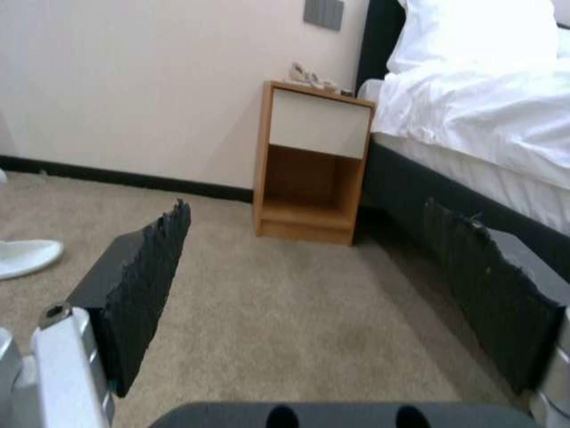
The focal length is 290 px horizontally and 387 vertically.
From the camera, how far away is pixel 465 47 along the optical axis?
109.0 cm

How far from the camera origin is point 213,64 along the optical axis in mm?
1251

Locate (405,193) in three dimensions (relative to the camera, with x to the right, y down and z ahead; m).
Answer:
(0.385, -0.046, 0.931)

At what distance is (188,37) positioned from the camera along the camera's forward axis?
1.21m

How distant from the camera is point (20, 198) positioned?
104.5 cm

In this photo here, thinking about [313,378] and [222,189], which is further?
[222,189]

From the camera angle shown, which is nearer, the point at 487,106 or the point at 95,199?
the point at 487,106

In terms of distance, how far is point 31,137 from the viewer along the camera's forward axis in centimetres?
121.2

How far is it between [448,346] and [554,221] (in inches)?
15.08

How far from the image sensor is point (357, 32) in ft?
4.33

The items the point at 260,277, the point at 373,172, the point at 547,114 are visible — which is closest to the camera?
the point at 547,114

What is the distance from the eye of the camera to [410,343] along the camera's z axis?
2.534 feet

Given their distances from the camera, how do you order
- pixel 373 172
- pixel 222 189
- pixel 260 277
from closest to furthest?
pixel 260 277
pixel 373 172
pixel 222 189

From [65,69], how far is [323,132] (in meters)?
1.06

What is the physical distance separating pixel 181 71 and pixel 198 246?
610 millimetres

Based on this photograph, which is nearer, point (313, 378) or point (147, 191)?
point (313, 378)

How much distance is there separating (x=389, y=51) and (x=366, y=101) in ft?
1.00

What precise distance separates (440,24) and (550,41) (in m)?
0.59

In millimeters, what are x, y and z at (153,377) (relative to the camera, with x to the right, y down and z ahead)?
(-259, 240, 558)

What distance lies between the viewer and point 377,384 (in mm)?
639

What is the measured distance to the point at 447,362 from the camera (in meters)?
0.74

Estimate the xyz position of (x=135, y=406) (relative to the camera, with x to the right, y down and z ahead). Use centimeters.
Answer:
(-26.6, 25.7, 50.5)

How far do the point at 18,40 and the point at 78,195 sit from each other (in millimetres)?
495
